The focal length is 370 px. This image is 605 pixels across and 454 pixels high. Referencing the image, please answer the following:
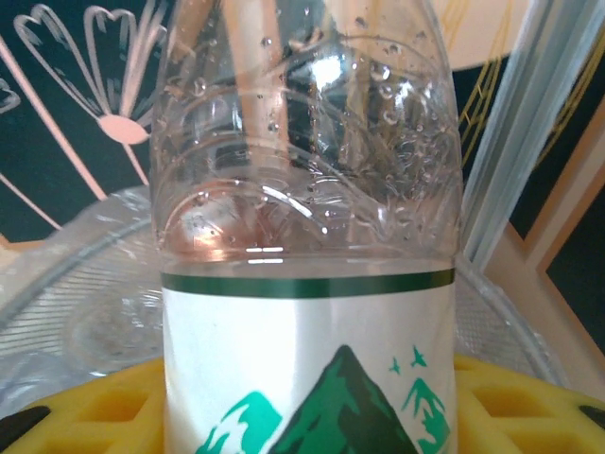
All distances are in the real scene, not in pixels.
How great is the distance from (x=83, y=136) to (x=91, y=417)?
1.189ft

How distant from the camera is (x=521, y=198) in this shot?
16.10 inches

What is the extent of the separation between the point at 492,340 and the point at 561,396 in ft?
0.365

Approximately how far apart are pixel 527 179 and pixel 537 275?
104mm

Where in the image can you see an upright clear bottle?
[307, 236]

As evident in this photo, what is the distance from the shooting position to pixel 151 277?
0.209 meters

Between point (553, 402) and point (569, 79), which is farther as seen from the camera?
point (569, 79)

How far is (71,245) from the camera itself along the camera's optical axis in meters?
0.195

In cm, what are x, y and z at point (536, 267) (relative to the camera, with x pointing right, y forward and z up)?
(25.2, 39.9, -3.9)

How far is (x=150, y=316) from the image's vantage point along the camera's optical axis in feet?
0.677

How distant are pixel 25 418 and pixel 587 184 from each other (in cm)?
39.5

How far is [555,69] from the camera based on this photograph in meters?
0.317

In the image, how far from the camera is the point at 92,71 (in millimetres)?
315

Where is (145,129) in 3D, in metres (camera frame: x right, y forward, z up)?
(-0.152, 0.358, 0.098)

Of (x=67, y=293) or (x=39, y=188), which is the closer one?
(x=67, y=293)

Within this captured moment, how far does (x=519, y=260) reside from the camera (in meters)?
0.427

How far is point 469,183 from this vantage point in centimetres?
44.4

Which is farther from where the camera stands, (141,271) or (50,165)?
(50,165)
